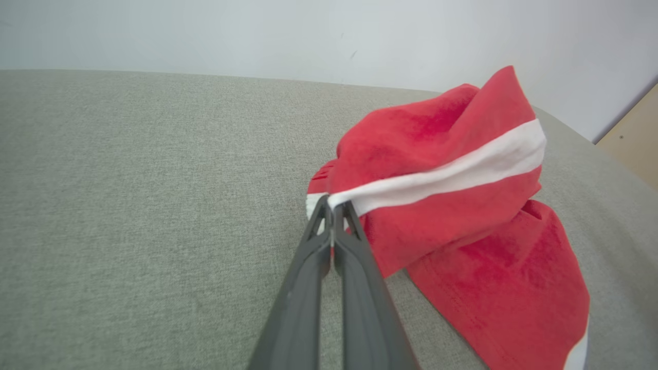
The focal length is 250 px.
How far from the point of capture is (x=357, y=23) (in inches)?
18.27

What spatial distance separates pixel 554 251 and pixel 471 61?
0.560 m

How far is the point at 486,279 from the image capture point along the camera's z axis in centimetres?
16.6

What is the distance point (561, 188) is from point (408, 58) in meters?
0.389

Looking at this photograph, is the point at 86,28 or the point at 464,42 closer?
the point at 86,28

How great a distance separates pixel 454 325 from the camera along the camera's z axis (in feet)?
0.473

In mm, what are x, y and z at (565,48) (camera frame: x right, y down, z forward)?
(639, -345, 634)

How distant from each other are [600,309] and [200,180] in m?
0.314

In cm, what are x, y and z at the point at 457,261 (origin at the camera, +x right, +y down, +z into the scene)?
(8.8, 5.7, 16.7)

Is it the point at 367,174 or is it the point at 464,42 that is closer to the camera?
the point at 367,174

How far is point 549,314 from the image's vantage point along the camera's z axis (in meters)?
0.158

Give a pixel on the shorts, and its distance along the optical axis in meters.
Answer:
(462, 206), 0.116 meters

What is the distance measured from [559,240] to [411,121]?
0.524 ft

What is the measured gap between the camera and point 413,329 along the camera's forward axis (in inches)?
5.48

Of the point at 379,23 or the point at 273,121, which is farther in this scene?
the point at 379,23

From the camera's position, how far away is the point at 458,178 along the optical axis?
0.370 feet

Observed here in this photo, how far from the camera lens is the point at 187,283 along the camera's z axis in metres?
0.129

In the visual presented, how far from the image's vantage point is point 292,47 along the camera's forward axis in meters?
0.461
